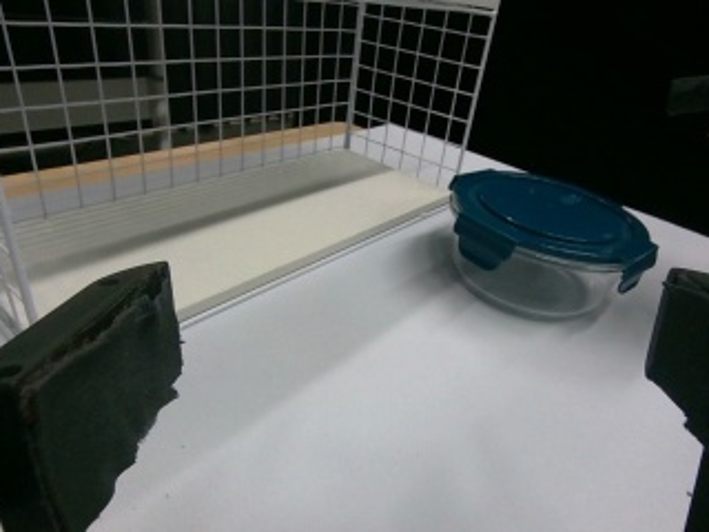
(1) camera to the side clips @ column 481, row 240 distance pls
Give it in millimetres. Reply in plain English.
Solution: The side clips @ column 481, row 240 has a depth from the camera of 327 mm.
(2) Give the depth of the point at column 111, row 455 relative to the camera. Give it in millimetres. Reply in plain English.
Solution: From where the picture was taken, the point at column 111, row 455 is about 67 mm away.
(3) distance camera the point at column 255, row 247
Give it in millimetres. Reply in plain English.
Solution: Seen from the camera, the point at column 255, row 247 lies at a depth of 364 mm.
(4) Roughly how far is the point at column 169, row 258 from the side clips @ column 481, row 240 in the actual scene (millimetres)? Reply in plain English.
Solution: A straight line from the point at column 169, row 258 to the side clips @ column 481, row 240 would be 215 mm long.
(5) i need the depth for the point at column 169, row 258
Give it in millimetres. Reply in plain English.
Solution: From the lens, the point at column 169, row 258 is about 334 mm away.
